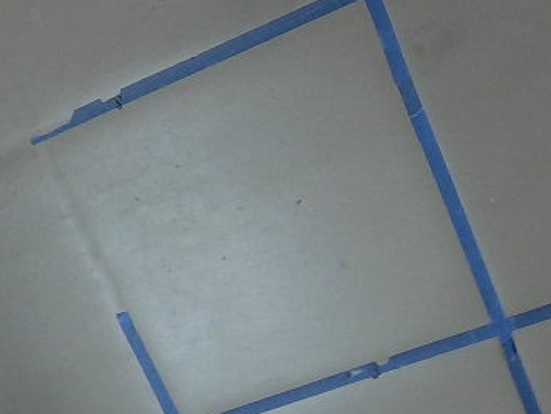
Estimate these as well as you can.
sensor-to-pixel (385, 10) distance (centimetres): 44.1
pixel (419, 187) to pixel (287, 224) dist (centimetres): 9.1
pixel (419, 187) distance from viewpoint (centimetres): 46.6
